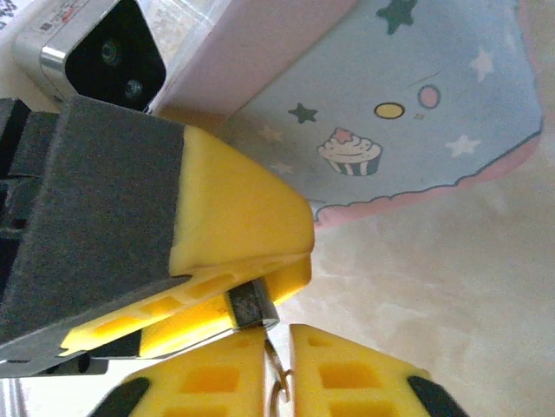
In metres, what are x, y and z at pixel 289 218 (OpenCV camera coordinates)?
(0.003, 0.002, 0.097)

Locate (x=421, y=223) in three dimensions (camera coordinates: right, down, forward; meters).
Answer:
(0.064, 0.005, 0.152)

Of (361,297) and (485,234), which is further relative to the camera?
(361,297)

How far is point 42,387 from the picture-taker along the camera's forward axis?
1.395 feet

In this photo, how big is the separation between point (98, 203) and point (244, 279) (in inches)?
1.53

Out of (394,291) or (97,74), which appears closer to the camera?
(97,74)

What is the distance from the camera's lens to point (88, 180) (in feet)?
0.230

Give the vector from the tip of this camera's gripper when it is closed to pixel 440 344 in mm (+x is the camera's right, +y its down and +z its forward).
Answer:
(63, 16, 39)

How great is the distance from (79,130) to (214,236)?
0.115 ft

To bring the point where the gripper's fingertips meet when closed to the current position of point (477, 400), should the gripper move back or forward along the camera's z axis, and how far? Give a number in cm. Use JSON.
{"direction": "forward", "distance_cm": 2.5}

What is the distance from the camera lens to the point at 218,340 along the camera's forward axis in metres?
0.079

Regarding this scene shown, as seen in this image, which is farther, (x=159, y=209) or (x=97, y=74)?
(x=97, y=74)

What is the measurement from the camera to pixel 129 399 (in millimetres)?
57

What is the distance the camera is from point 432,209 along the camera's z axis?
15.0 centimetres

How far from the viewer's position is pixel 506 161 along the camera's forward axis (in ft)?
0.440

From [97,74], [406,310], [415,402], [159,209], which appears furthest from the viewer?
[406,310]

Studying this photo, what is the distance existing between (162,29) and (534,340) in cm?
57.4

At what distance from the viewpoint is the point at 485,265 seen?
0.129m

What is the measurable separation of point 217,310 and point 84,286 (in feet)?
0.155

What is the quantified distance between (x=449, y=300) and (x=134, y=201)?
122mm

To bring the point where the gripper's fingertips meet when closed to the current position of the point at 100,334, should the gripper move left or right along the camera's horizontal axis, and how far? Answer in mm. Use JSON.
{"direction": "left", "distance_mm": 41}

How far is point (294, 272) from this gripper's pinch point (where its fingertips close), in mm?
21

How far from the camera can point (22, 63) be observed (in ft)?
0.367

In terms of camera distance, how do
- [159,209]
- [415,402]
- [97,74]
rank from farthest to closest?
1. [97,74]
2. [159,209]
3. [415,402]

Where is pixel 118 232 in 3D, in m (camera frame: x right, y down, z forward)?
(-0.033, 0.004, 0.071)

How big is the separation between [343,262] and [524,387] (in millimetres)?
85

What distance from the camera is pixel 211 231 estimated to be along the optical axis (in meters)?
0.077
